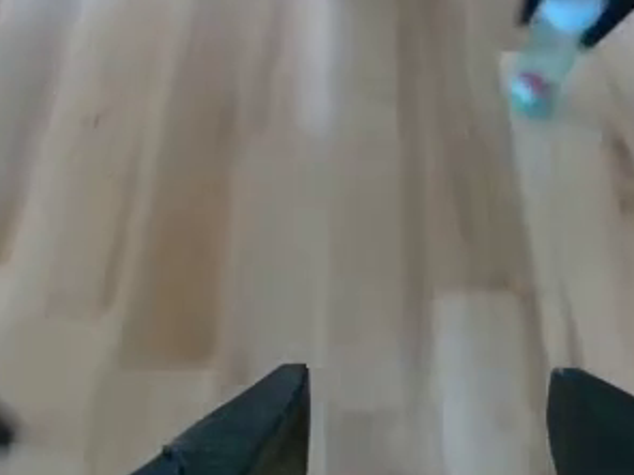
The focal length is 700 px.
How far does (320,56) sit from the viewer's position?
36.3 cm

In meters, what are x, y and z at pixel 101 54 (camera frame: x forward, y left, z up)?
(0.369, 0.108, 0.092)

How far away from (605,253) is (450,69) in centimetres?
12.5

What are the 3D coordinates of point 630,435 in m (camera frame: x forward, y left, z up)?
(0.077, -0.037, -0.023)

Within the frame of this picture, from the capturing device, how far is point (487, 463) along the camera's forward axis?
0.802 feet

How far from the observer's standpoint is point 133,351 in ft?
0.906

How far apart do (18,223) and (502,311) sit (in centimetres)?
21.0

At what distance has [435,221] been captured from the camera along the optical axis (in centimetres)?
30.4

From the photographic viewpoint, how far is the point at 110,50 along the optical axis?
371 mm

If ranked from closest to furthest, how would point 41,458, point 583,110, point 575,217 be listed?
point 41,458, point 575,217, point 583,110

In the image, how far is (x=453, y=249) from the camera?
29.6cm

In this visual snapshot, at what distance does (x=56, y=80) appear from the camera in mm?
360

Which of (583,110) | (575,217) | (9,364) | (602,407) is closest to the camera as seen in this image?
(602,407)

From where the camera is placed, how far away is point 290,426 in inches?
3.37

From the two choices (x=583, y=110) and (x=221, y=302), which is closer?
(x=221, y=302)

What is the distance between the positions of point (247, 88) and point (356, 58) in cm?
5.8

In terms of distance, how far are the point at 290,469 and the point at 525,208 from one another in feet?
0.795

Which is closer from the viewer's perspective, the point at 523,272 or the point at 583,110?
the point at 523,272

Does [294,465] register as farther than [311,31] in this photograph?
No

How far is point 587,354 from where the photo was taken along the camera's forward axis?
0.872ft

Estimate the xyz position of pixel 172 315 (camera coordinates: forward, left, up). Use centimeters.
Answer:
(28.4, 5.7, -3.2)

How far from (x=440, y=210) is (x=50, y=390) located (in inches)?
6.88

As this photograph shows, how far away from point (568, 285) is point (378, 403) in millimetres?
96
